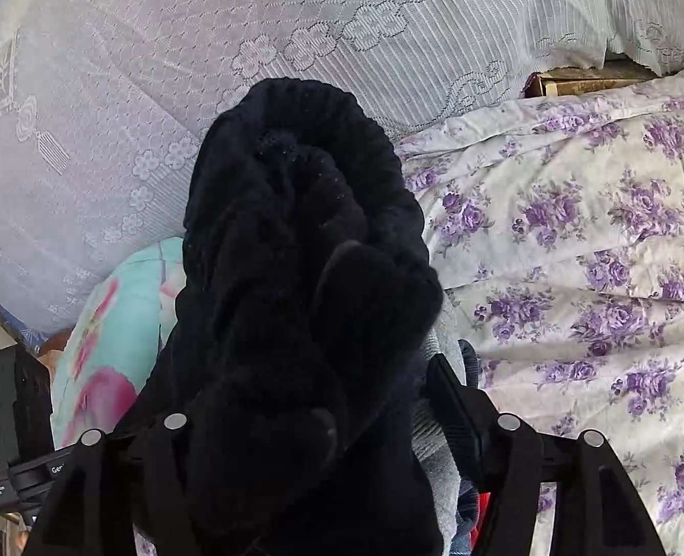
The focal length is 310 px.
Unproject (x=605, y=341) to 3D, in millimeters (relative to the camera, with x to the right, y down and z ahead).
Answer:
(191, 45, 165)

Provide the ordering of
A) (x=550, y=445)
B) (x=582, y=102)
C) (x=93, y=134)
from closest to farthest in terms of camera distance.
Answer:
(x=550, y=445) → (x=582, y=102) → (x=93, y=134)

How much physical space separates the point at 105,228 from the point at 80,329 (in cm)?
20.8

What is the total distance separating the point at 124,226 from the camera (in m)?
0.419

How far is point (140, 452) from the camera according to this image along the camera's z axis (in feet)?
0.208

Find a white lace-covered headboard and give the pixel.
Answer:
[241,34]

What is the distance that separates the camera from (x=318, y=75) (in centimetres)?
24.2

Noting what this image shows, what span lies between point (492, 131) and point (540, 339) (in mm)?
173

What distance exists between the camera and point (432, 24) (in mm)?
180

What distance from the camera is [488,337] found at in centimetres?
21.9

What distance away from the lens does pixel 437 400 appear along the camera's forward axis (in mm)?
98

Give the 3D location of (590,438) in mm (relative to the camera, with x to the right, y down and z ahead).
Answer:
(71, 45, 60)

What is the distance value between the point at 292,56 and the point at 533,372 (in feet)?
1.078

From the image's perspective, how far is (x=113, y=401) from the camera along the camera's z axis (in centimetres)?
27.2

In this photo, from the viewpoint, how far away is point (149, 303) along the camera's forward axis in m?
0.356

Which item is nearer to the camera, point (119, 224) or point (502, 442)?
point (502, 442)

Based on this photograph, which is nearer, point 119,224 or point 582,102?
point 582,102

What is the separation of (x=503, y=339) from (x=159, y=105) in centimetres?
42.3

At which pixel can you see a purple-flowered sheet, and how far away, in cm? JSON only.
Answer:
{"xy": [598, 249], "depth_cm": 17.6}
